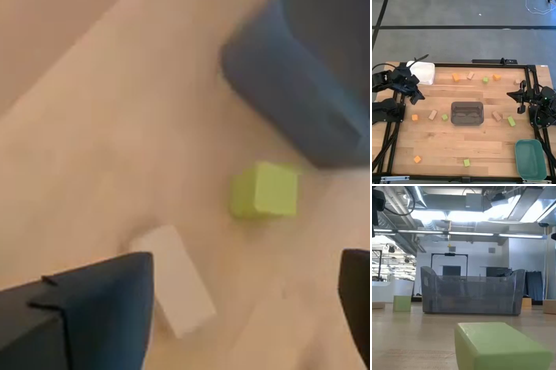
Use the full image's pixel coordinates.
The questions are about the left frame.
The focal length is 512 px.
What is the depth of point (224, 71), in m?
0.335
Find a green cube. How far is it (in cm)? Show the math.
Location: (266, 192)
Edges: (230, 190), (298, 190)
Size in the image = 298 − 230 = 68 px
True size ≈ 4.2 cm
Distance from the camera = focal length × true size ÷ size in the image = 512 × 4.2 ÷ 68 = 31.6 cm
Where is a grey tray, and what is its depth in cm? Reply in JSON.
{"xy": [358, 48], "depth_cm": 39.6}
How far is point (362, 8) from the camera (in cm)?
40.5
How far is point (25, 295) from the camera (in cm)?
7.1
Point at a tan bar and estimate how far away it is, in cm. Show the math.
Location: (173, 281)
Edges: (148, 231), (196, 329)
Size in the image = √((196 − 148)² + (329 − 231)²) = 109 px
True size ≈ 6.4 cm
Distance from the camera = focal length × true size ÷ size in the image = 512 × 6.4 ÷ 109 = 30.1 cm
